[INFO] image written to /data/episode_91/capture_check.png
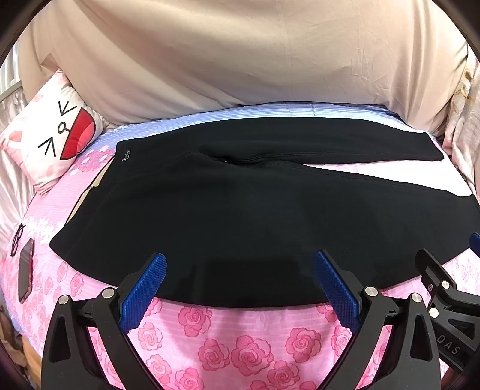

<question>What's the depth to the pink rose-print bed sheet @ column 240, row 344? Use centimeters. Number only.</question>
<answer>13.2</answer>
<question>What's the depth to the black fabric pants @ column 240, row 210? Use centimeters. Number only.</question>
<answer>22.4</answer>
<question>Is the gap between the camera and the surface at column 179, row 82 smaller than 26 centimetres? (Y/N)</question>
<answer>N</answer>
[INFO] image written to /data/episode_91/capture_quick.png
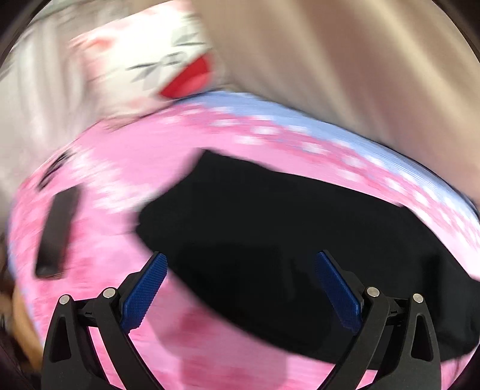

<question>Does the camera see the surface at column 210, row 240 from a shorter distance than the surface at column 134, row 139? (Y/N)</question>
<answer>Y</answer>
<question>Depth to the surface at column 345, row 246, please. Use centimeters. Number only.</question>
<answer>18.6</answer>
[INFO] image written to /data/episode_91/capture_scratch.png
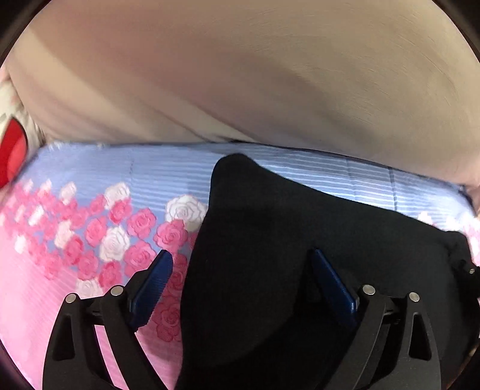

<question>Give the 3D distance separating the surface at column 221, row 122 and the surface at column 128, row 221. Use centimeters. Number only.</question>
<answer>14.2</answer>
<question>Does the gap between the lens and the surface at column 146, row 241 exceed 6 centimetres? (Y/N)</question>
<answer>Y</answer>
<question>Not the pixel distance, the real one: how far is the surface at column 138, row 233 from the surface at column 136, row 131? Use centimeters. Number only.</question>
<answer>14.1</answer>
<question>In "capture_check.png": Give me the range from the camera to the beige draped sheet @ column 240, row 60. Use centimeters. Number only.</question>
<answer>33.1</answer>
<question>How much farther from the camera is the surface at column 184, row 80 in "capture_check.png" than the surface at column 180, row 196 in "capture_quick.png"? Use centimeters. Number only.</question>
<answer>15.7</answer>
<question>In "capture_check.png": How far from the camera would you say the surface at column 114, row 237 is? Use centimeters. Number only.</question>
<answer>21.6</answer>
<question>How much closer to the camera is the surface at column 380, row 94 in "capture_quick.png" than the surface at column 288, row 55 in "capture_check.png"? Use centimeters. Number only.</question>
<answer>4.9</answer>
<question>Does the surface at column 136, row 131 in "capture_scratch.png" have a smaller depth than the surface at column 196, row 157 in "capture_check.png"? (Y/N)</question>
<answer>Y</answer>
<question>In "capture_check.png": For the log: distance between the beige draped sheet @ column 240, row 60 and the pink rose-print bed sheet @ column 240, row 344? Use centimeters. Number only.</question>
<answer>49.3</answer>
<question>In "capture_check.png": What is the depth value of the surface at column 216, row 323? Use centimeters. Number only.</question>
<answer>14.9</answer>
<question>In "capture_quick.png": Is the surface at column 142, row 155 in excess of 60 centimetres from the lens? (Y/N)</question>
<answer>N</answer>
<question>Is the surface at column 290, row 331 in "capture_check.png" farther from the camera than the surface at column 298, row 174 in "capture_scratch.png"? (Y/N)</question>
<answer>N</answer>
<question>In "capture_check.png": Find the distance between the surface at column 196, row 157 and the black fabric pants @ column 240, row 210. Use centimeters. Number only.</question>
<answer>12.2</answer>
